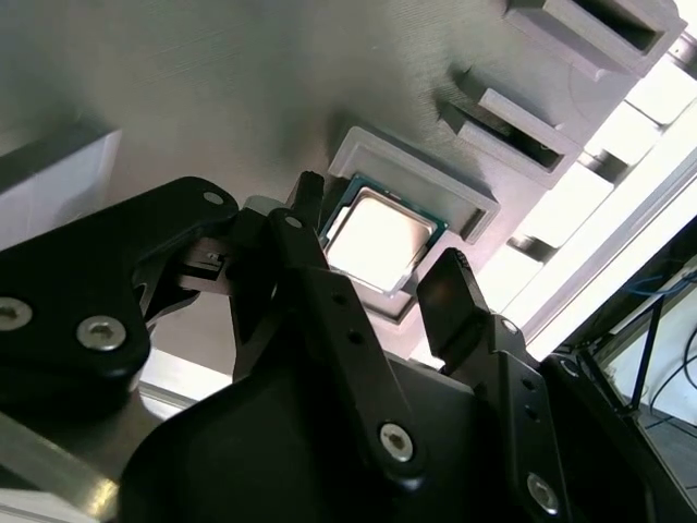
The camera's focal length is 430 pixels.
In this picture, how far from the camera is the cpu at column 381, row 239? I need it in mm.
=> 150 mm.
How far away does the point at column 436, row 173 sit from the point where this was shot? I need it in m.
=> 0.140 m.
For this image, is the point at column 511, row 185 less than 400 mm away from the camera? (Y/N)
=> Y.
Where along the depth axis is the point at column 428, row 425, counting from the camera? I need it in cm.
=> 7.7 cm.
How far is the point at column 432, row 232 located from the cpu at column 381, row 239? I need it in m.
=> 0.018 m.
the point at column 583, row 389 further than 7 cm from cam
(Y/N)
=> Y.
